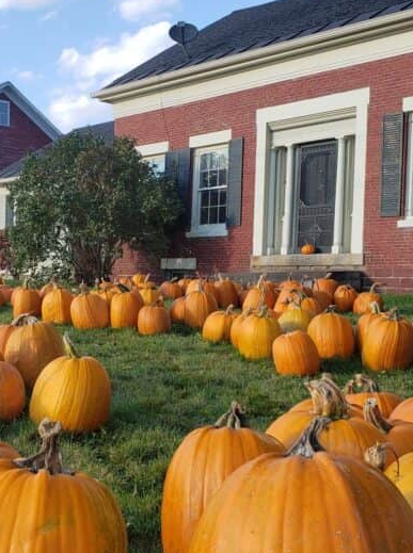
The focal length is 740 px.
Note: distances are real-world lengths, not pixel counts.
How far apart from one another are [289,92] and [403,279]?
177 inches

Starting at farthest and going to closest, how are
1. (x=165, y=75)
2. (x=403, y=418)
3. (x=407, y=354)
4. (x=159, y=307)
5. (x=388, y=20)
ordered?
(x=165, y=75), (x=388, y=20), (x=159, y=307), (x=407, y=354), (x=403, y=418)

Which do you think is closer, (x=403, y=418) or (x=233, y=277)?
(x=403, y=418)

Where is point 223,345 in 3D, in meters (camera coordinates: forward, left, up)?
(6.63, -0.15, -0.63)

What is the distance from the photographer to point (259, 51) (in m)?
14.6

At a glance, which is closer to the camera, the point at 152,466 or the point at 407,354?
the point at 152,466

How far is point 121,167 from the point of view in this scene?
14865 millimetres

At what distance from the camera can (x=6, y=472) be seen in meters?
1.65

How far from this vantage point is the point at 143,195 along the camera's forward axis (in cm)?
1500

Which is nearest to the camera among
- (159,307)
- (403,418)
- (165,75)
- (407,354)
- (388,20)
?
(403,418)

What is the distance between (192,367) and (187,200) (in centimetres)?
1089

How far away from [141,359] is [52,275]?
7.95m

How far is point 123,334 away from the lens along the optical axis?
7283 mm

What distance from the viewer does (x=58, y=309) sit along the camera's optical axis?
26.1 ft

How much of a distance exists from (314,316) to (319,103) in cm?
883

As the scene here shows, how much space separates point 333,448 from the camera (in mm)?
2296

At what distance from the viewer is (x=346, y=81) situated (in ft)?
45.7

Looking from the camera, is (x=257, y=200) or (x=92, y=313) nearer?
(x=92, y=313)

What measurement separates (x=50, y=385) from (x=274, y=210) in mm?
11905

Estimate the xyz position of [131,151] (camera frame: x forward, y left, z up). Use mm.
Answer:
(15309, 1569, 2600)

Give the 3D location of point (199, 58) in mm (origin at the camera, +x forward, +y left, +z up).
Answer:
(16425, 185, 4840)

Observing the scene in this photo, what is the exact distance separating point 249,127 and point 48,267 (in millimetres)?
5033

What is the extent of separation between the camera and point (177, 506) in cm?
222
